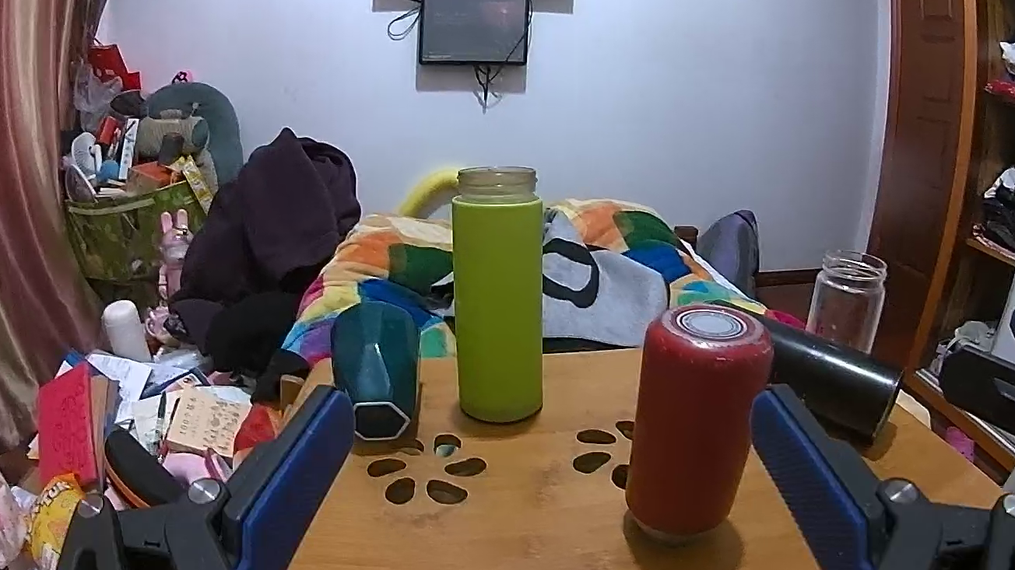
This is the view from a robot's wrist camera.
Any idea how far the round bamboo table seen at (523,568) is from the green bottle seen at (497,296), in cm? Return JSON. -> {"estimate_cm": 17.3}
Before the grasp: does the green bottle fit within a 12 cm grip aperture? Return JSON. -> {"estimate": true}
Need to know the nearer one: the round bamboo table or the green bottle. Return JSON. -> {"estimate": "round bamboo table"}
